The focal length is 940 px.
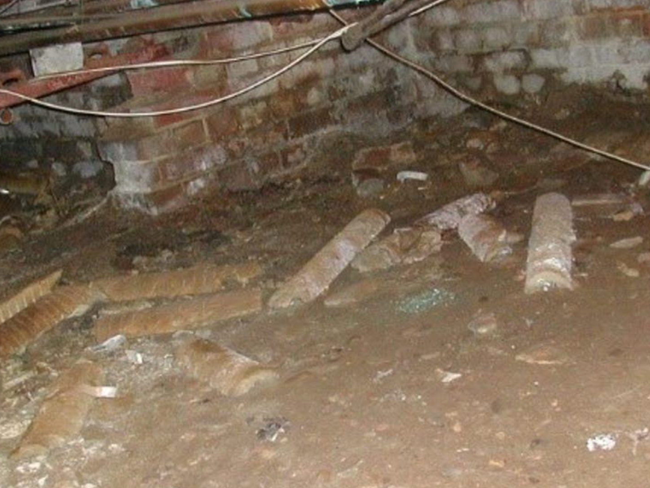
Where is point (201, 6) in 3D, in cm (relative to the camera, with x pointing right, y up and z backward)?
(-42, 82, -320)

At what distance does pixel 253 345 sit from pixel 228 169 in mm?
1785

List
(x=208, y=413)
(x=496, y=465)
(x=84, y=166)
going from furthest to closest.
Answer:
1. (x=84, y=166)
2. (x=208, y=413)
3. (x=496, y=465)

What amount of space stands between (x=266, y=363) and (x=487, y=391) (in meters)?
0.70

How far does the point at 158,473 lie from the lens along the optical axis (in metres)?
2.31

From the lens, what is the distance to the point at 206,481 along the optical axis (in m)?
2.23

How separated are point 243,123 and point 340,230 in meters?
1.08

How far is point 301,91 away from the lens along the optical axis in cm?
477

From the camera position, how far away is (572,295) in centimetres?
284

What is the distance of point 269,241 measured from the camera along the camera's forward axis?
3779mm

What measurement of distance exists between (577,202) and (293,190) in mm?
1403

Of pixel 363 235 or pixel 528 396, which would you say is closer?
pixel 528 396

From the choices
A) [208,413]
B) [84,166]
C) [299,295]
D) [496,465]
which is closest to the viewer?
[496,465]

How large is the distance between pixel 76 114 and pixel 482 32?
209cm

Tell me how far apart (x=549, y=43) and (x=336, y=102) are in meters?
1.11

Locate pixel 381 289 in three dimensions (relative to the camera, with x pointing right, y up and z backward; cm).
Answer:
(19, -15, -317)

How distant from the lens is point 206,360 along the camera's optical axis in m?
2.81

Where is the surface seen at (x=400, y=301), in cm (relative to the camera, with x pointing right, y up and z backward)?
(24, -19, -305)

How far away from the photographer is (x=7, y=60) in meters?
4.90

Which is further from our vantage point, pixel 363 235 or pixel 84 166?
pixel 84 166

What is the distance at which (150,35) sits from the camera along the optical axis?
14.0ft

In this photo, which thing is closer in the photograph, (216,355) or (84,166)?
(216,355)

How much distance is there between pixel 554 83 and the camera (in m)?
4.59
